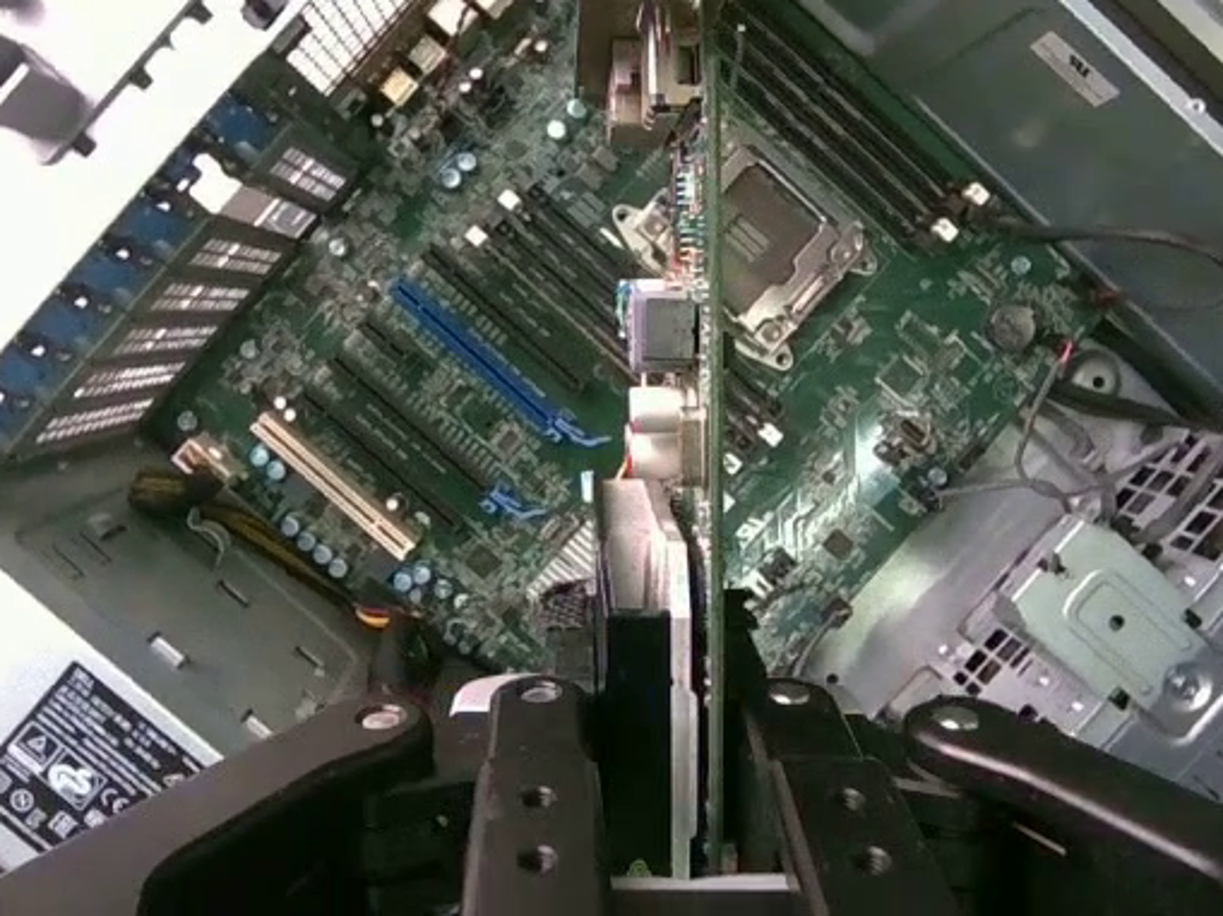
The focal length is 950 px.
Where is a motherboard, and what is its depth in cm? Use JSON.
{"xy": [414, 400], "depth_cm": 41.2}
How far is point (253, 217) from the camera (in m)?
0.34
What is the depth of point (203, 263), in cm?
32.8
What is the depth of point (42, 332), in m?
0.29
